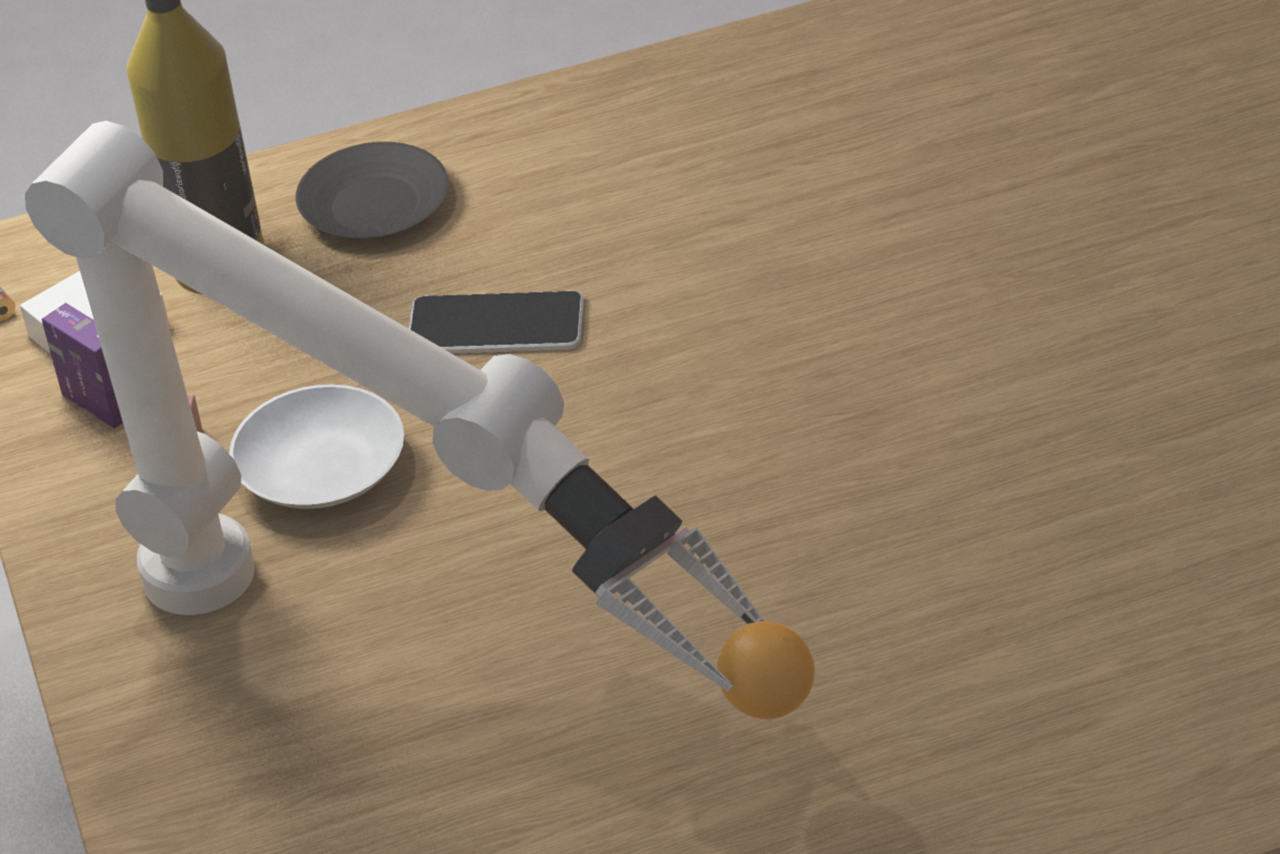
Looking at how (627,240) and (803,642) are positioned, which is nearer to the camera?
(803,642)

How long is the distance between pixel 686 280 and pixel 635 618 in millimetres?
621

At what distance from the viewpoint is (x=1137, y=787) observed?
240.6cm

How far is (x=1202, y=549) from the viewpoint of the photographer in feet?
8.479

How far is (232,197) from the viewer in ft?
9.386

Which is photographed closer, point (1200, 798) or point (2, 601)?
point (1200, 798)

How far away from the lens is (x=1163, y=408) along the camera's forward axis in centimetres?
271.1

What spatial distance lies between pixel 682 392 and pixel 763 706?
0.503 metres

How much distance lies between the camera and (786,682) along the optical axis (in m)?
2.326

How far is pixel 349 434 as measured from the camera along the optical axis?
9.052 feet

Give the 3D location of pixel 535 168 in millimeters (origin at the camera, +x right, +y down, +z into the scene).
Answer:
(-99, -246, 3024)

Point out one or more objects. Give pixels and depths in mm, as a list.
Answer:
- bowl (317, 445): 2754 mm
- box (81, 363): 2767 mm

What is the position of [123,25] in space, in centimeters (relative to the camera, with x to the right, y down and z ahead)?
(-71.6, -55.7, 440.4)

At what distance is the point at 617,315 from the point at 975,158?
0.389 metres

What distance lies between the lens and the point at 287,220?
9.825 ft

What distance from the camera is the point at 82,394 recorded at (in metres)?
2.803

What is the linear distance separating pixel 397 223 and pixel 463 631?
1.756 ft
